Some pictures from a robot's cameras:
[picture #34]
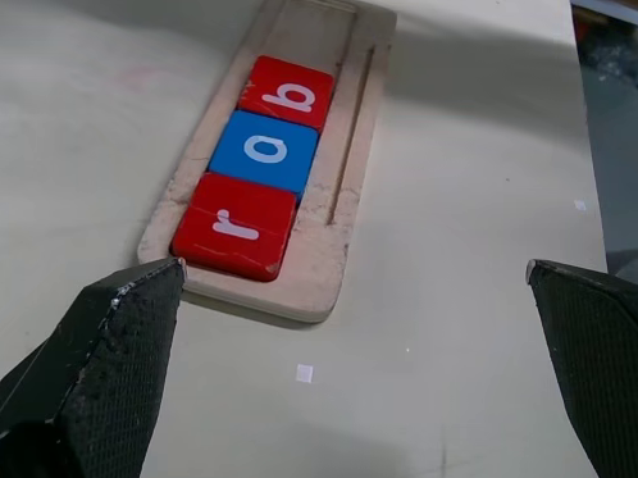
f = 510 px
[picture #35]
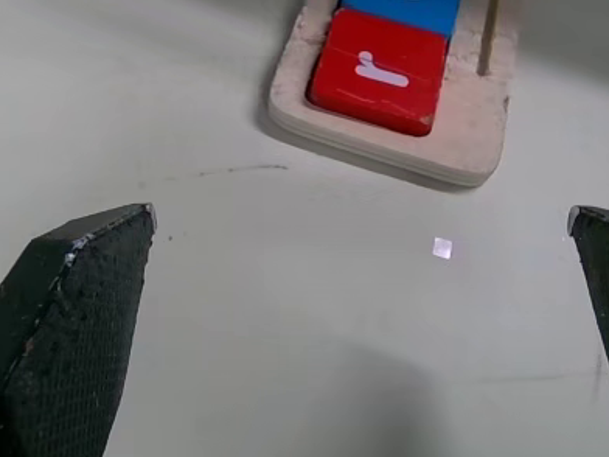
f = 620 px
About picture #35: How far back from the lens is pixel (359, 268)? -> About 14.6 centimetres
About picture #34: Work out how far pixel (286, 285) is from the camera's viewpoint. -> About 15.2 centimetres
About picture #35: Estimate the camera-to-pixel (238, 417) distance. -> About 12.5 centimetres
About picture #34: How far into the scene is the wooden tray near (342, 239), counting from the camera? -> About 16.8 centimetres
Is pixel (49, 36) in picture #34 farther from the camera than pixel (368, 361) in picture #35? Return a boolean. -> True
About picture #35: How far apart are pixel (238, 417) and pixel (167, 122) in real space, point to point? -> About 7.5 centimetres
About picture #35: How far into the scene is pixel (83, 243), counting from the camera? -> About 7.6 centimetres
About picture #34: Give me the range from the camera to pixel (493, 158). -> About 21.1 centimetres
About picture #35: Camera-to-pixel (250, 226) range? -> About 14.7 centimetres
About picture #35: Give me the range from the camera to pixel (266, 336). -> About 13.5 centimetres
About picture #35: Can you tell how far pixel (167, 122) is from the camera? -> About 15.6 centimetres
